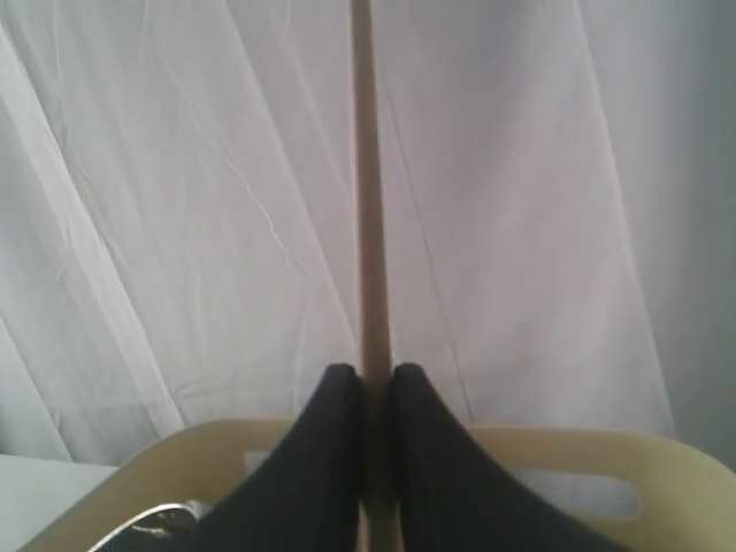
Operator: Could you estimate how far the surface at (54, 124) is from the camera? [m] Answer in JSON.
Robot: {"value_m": 0.616}
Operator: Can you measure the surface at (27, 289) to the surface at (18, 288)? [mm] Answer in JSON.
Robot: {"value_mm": 16}
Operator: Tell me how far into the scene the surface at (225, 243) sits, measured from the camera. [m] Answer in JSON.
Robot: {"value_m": 0.567}
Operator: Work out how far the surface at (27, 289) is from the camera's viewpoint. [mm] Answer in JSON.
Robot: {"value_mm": 748}
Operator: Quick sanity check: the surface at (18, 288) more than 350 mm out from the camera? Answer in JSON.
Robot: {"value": true}
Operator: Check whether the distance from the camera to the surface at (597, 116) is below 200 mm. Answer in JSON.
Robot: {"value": false}
